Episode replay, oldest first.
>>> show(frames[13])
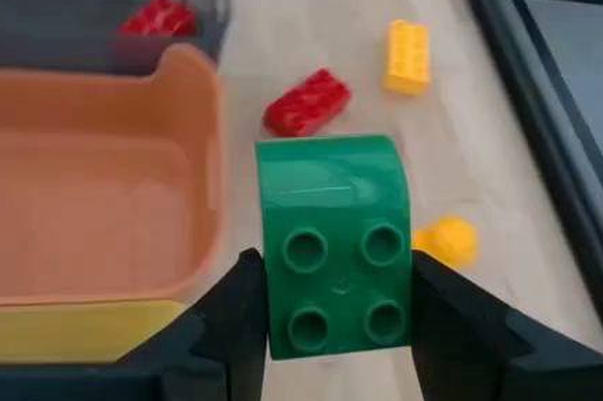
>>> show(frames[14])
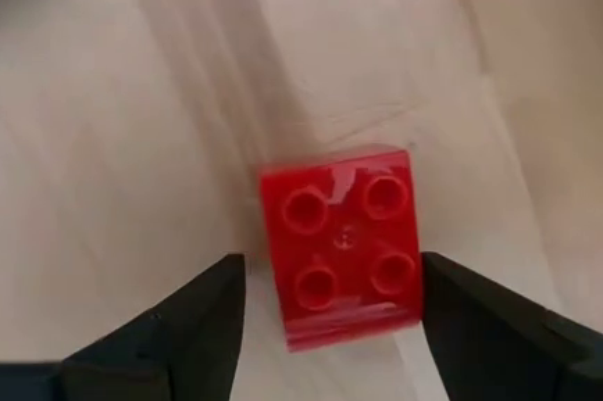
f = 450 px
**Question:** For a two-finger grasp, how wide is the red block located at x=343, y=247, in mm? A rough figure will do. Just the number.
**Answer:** 32

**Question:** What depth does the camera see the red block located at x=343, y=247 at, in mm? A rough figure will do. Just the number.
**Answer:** 95

